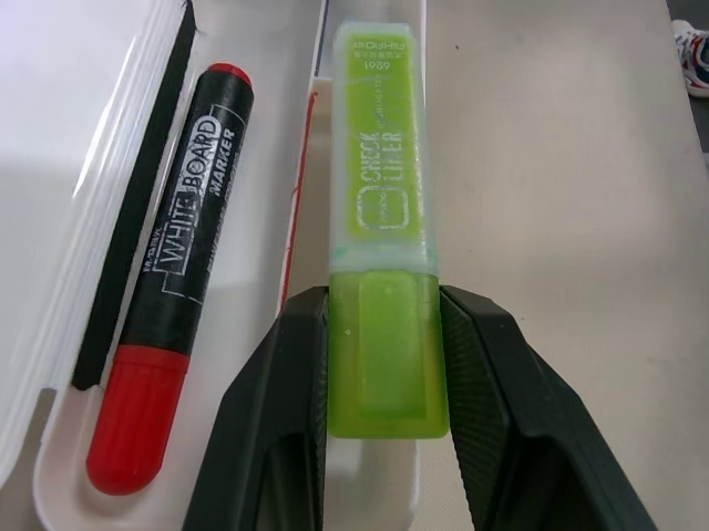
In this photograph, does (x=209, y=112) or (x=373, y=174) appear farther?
(x=209, y=112)

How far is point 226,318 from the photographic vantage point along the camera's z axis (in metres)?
0.136

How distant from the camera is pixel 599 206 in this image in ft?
0.583

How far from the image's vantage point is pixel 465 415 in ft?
0.240

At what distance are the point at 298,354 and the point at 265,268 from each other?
0.254 feet

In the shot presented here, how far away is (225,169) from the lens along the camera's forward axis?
0.137 m

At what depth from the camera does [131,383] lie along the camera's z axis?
0.361 ft

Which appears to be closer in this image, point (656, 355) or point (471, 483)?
point (471, 483)

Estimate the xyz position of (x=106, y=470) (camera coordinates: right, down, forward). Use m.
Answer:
(-0.059, 0.049, 0.103)

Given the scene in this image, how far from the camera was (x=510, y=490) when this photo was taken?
63 millimetres

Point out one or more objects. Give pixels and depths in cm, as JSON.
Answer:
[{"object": "red marker", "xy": [177, 299], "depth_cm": 12.0}, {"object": "light green marker", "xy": [379, 188], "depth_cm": 9.8}]

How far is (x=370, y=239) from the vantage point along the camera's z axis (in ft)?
0.307

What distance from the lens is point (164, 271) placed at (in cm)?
12.0

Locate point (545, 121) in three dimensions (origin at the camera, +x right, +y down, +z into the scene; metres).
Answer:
(0.084, -0.064, 0.192)

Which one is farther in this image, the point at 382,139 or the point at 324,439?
the point at 382,139

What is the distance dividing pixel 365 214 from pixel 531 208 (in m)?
0.103

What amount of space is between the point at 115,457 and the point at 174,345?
3.0 cm
